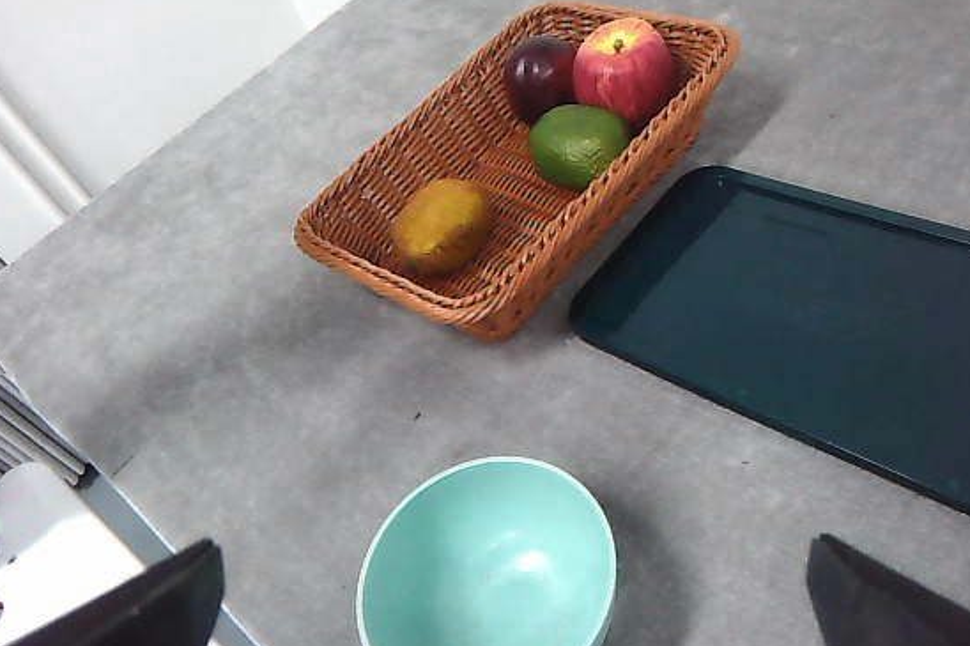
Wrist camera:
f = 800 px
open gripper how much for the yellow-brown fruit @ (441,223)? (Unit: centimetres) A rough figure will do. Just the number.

7

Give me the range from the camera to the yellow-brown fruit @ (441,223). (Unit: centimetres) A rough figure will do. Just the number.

51

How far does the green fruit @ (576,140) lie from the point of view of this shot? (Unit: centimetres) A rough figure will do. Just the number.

52

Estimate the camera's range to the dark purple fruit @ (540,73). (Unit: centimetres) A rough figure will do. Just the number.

56

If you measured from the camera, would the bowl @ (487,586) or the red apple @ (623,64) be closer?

bowl

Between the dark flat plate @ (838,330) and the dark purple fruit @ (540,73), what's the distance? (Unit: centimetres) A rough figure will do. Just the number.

27

